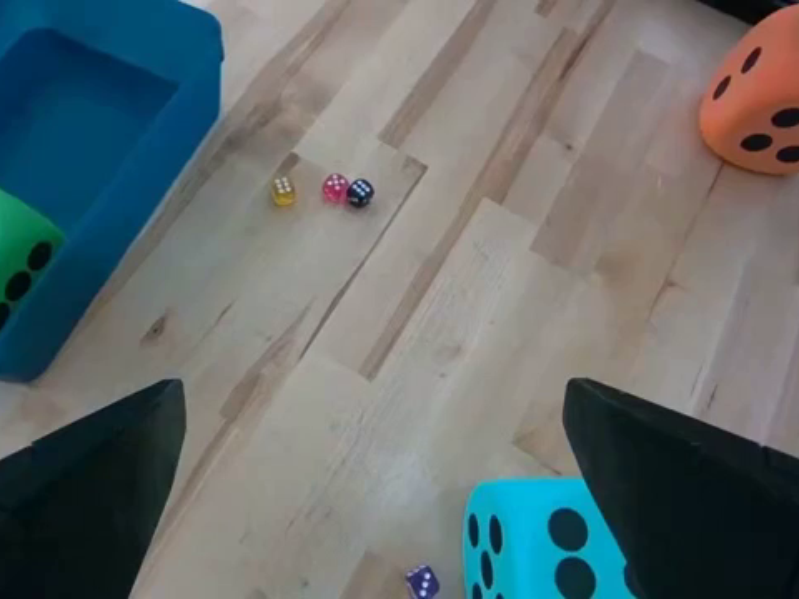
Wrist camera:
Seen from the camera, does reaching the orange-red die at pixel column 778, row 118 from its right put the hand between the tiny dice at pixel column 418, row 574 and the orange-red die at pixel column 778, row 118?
no

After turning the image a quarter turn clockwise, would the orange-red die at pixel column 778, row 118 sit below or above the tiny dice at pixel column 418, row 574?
below

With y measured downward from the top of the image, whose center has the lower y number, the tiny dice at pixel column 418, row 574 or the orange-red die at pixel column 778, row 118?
the orange-red die

